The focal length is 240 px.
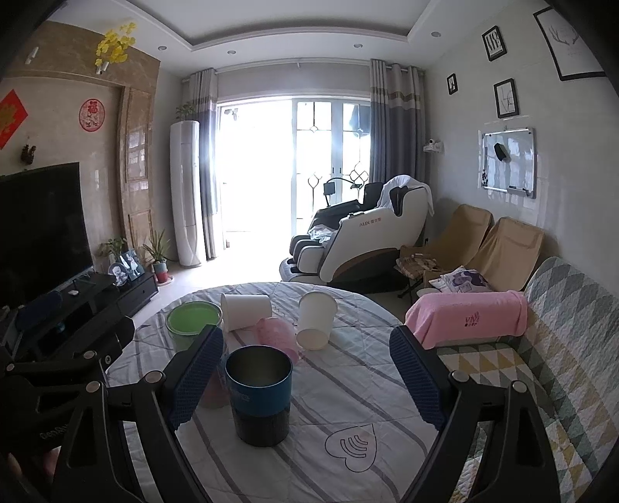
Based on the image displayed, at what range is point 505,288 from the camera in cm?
100.7

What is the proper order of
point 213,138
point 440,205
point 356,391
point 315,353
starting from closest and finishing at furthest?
point 356,391 → point 315,353 → point 440,205 → point 213,138

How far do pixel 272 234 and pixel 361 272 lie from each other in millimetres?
1710

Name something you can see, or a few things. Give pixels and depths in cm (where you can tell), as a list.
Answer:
- pink cup (277,334): 34.3 cm
- white paper cup (245,311): 42.8 cm
- pink towel (471,317): 77.8 cm
- round table (348,444): 21.7 cm
- massage chair (359,240): 182.6 cm
- sofa (560,329)

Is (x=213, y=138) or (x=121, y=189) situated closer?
(x=121, y=189)

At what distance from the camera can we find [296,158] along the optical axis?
2.770m

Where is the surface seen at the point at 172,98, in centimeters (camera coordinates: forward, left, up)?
(211.3, 167.5, 210.0)

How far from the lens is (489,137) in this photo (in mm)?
1189

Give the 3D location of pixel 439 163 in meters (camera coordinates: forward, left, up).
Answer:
(2.152, -1.473, 1.119)

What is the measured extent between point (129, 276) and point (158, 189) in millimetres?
1151

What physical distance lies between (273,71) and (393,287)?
2.873 meters

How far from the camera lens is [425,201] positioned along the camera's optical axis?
192.6cm

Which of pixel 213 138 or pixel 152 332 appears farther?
pixel 213 138

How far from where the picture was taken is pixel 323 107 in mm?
2519

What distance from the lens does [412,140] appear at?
2314mm

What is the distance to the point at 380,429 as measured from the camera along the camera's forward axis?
23.3cm

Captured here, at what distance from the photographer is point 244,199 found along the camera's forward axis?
10.379ft

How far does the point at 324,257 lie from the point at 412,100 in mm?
2218
